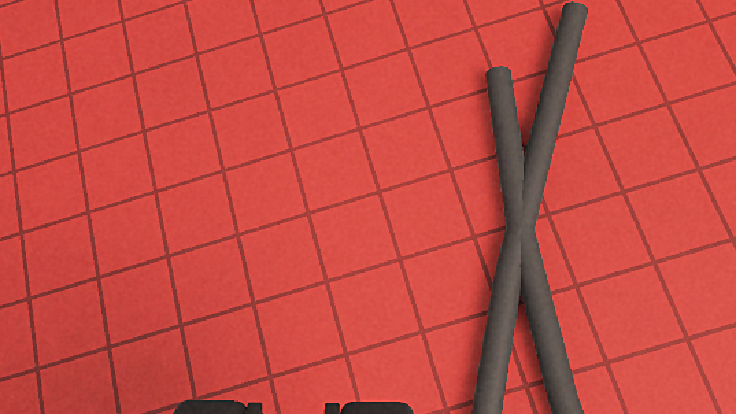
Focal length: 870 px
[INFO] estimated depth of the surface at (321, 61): 18.9 cm.
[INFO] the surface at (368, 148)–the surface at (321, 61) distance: 2.4 cm.
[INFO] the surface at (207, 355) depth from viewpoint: 16.8 cm.
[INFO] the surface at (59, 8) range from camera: 20.3 cm.
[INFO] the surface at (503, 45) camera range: 18.5 cm.
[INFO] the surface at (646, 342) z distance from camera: 15.9 cm.
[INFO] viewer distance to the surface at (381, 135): 18.1 cm.
